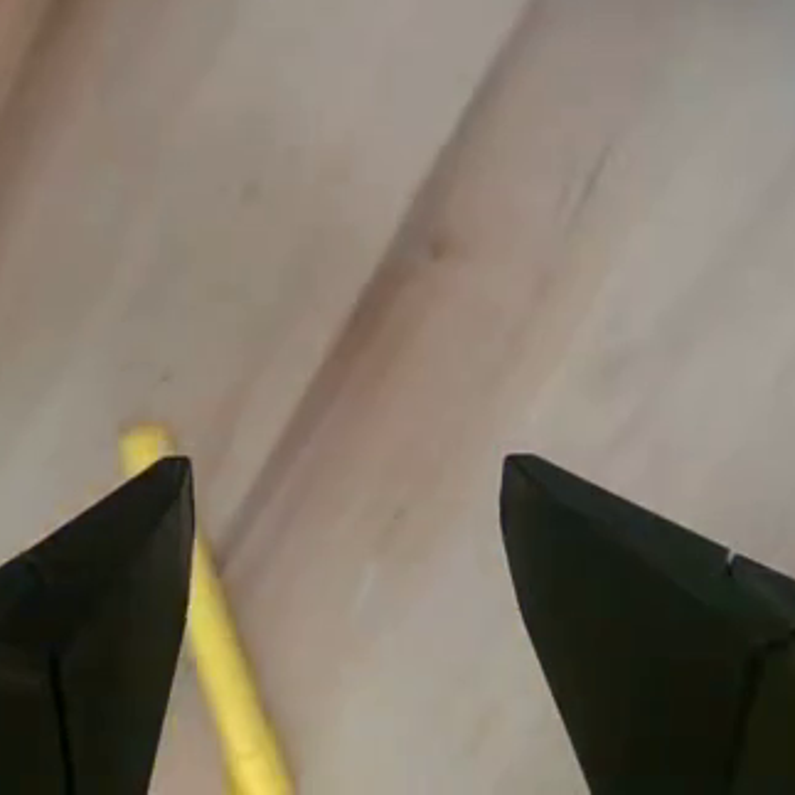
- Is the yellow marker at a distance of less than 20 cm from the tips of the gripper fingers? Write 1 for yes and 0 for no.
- 1
